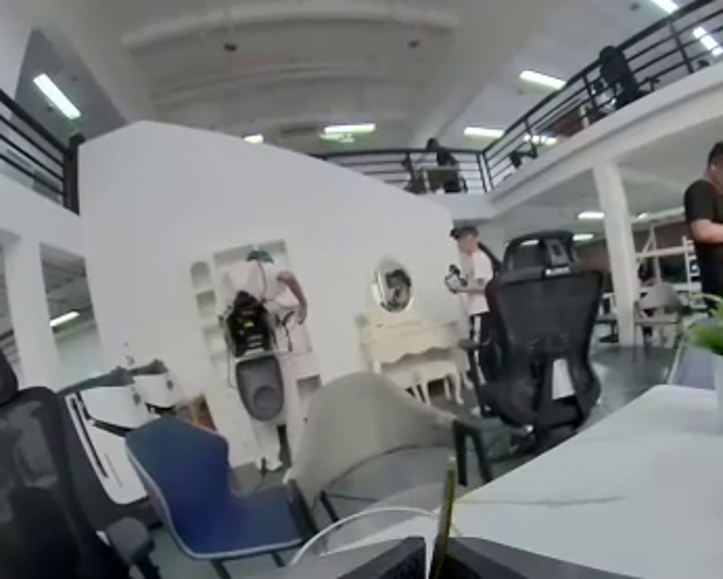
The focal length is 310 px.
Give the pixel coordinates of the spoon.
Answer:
[448, 504]

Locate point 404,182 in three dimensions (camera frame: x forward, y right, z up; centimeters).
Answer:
(539.3, 67.2, 179.7)

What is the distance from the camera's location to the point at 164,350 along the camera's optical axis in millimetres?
2693

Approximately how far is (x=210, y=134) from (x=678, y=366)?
392.5 centimetres

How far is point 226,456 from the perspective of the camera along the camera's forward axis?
105.1 cm

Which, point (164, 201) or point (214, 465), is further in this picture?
point (164, 201)

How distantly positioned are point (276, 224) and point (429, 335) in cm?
184.2

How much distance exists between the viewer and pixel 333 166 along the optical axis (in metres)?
3.460

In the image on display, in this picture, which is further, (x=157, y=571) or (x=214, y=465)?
(x=214, y=465)

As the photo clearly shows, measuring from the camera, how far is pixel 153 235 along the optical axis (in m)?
2.898

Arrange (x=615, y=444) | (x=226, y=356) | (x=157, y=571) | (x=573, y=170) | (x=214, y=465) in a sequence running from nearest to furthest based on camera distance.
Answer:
(x=615, y=444), (x=157, y=571), (x=214, y=465), (x=226, y=356), (x=573, y=170)

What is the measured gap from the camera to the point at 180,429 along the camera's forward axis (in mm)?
970

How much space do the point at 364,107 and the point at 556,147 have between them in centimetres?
430.9

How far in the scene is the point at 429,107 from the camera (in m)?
6.586

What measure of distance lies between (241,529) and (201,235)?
2746mm

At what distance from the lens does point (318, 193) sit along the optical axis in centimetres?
333.9

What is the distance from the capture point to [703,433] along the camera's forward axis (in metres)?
0.208

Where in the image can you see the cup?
(352, 525)

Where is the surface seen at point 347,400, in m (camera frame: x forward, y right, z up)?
(0.908, -0.047, -0.326)
